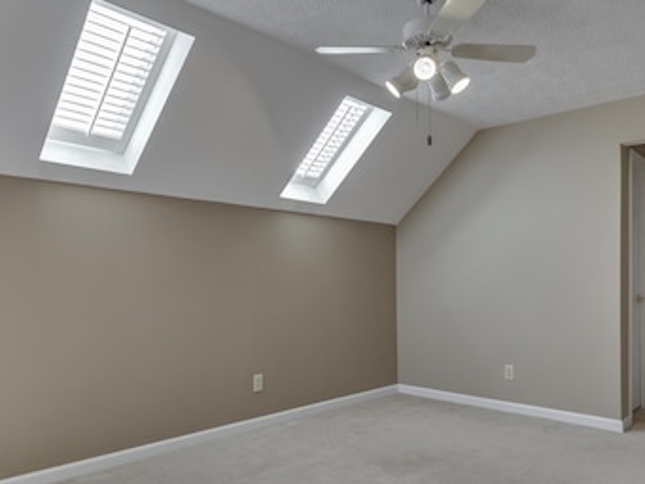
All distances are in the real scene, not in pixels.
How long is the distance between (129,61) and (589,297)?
11.8ft

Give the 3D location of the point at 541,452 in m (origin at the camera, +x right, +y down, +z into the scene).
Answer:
(1.46, 1.40, 3.37)

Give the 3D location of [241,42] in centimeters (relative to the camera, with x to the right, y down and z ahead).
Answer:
(-45, -111, 320)

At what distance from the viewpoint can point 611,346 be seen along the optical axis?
3.92 meters

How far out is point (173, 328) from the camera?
376 centimetres

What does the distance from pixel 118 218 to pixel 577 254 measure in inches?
134

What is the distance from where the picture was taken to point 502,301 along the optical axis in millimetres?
4617

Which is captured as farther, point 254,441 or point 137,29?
point 254,441

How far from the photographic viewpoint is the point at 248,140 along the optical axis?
3.74 metres

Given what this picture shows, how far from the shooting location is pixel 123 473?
3.20 m

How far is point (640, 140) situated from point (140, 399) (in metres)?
4.01

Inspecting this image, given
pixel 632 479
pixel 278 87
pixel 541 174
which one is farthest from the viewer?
pixel 541 174

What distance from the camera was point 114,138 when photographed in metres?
3.47

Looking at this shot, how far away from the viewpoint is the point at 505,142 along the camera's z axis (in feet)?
15.4

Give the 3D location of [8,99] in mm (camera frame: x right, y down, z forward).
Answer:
(-1533, -686, 2827)

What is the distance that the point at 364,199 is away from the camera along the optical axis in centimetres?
488

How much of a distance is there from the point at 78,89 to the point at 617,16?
294cm

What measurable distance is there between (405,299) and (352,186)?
138 cm

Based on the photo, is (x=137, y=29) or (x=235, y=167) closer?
(x=137, y=29)

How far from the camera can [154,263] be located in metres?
3.71

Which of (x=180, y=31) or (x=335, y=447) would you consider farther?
(x=335, y=447)

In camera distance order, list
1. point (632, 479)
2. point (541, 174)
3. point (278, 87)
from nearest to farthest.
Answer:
point (632, 479) < point (278, 87) < point (541, 174)

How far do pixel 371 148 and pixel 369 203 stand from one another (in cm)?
64
